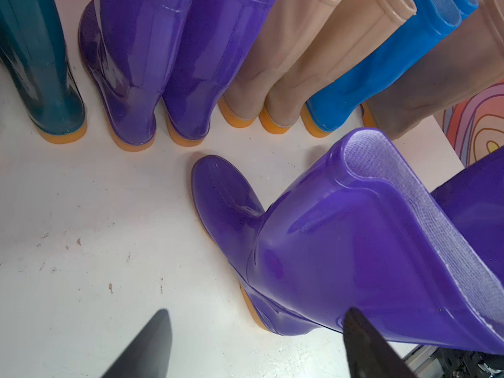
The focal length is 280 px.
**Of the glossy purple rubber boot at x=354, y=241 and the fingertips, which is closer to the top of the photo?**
The glossy purple rubber boot at x=354, y=241.

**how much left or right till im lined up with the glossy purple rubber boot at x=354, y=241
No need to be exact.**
68mm to the right.

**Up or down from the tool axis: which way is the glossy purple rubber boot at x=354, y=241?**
Down.

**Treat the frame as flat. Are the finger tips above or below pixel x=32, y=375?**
Above.

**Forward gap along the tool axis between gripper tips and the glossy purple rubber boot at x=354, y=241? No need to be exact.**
~89mm.

